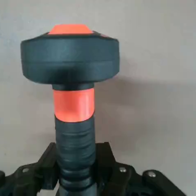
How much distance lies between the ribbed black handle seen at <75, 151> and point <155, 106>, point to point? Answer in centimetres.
14.2 cm
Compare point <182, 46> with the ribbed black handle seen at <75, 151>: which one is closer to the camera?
the ribbed black handle seen at <75, 151>
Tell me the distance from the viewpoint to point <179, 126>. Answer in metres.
0.214 m
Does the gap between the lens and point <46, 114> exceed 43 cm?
no
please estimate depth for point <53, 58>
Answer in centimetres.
7.3 cm
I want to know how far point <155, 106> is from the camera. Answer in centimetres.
20.8 cm
